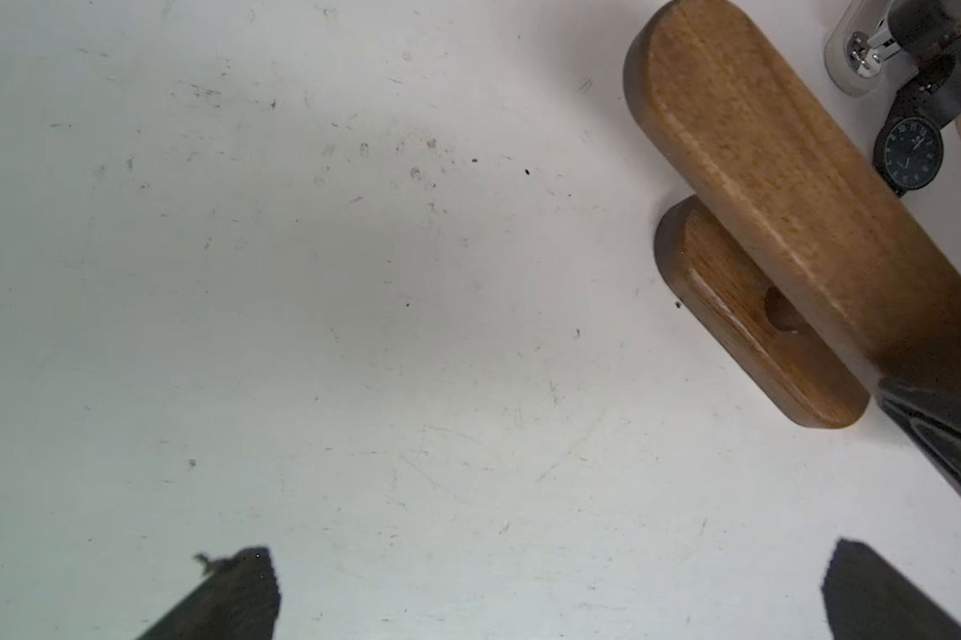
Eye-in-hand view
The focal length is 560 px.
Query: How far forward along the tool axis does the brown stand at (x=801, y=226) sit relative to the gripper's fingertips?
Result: 11.3 centimeters
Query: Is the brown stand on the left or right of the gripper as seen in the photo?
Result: right
